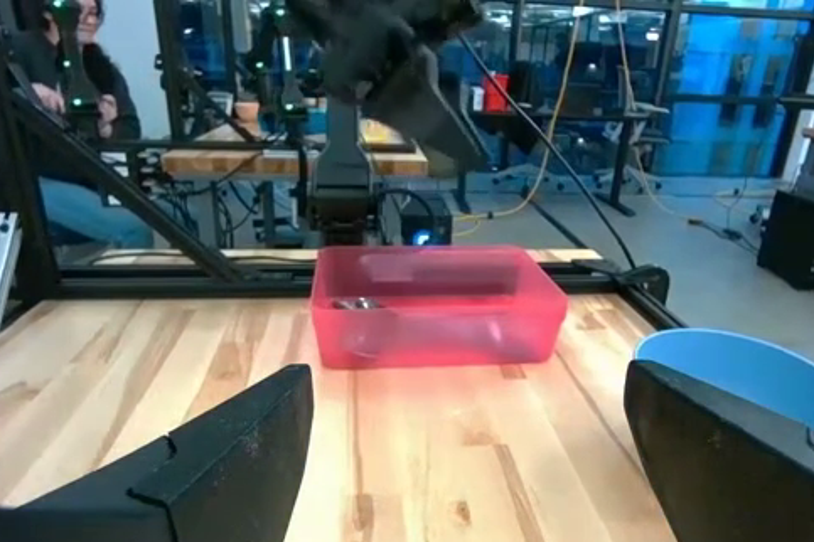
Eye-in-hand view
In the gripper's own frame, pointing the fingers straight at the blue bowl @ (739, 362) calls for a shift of 25.3 centimetres right and 16.1 centimetres down.
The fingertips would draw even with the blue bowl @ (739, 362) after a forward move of 32.4 centimetres.
